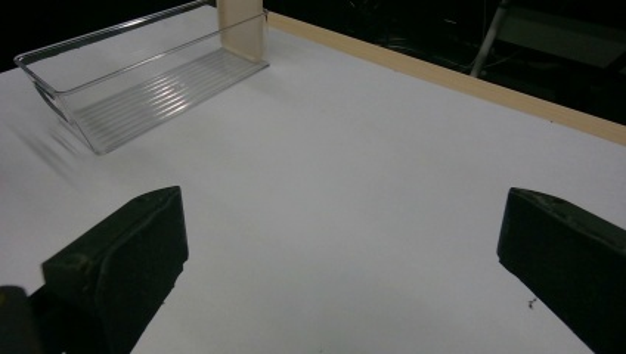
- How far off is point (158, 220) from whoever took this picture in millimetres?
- 73 millimeters
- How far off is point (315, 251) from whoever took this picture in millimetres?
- 253 millimeters
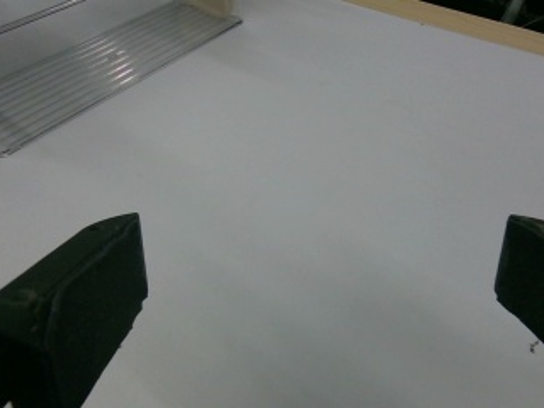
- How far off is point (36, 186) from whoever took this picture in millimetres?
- 241 millimeters
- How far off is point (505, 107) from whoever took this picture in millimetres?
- 270 millimeters
